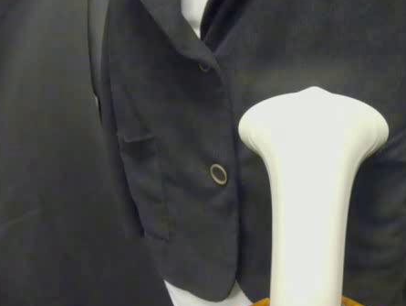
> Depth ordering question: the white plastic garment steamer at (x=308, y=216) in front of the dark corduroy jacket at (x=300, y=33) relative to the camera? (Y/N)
Y.
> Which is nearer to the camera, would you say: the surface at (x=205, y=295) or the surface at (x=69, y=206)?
The surface at (x=205, y=295).
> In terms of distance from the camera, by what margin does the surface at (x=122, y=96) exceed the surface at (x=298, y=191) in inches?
Approx. 9.1 inches.
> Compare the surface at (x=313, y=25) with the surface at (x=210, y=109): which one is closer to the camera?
The surface at (x=313, y=25).
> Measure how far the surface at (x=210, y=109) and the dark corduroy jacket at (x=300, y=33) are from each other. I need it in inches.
Approx. 4.5 inches.
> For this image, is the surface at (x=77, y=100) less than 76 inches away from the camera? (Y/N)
Y.
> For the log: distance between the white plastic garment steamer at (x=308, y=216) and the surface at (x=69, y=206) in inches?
Approx. 39.4 inches.
